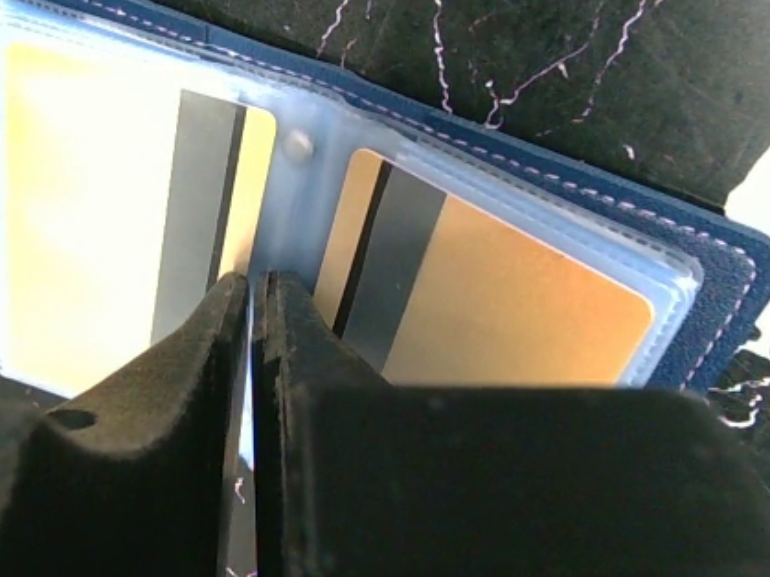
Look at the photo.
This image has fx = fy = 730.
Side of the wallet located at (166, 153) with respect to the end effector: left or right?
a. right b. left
b
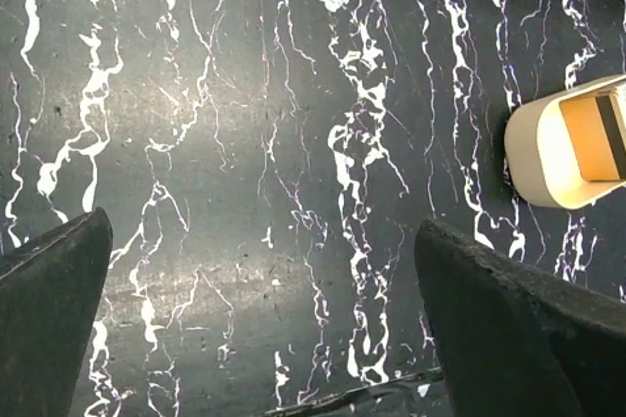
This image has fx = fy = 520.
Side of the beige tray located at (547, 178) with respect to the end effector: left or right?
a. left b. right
b
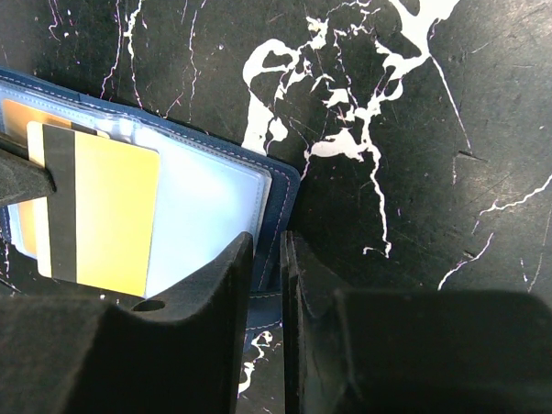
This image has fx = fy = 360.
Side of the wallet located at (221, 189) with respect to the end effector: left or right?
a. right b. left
b
